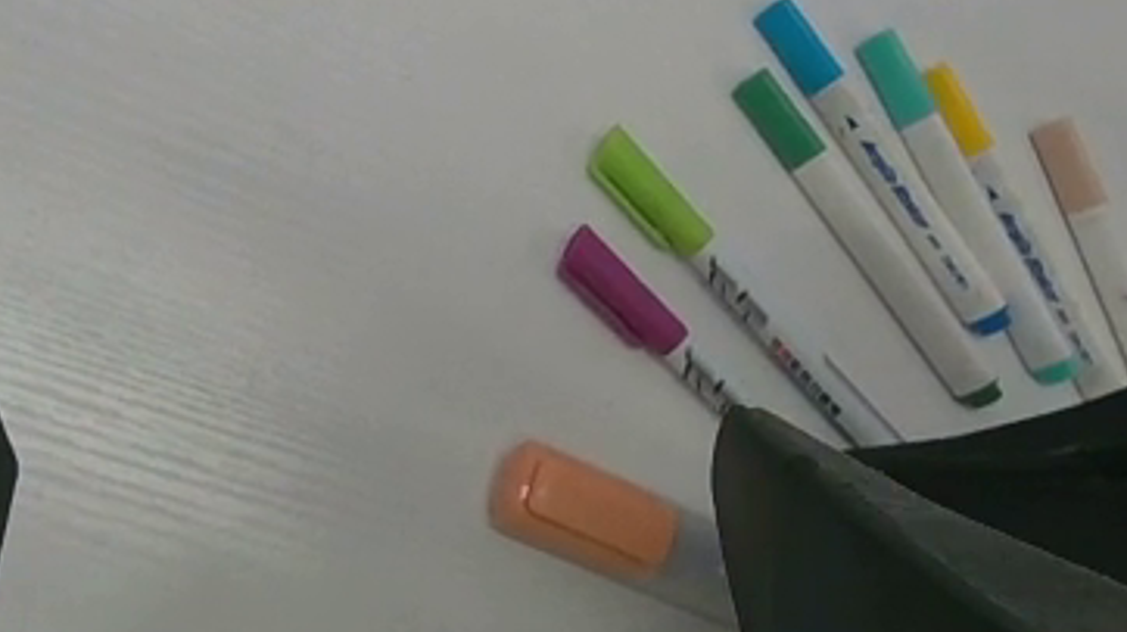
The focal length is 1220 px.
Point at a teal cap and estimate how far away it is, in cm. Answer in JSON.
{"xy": [888, 63], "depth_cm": 37.9}
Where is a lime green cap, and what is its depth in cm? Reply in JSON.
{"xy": [624, 172], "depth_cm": 34.0}
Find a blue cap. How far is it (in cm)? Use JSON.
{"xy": [811, 63], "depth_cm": 37.0}
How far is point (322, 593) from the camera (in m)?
0.30
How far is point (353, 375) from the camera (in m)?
0.31
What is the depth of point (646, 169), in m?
0.34
